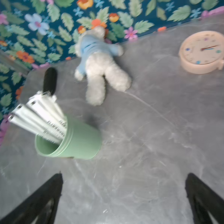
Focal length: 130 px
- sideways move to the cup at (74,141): Left: 12 centimeters
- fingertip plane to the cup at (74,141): 18 centimeters
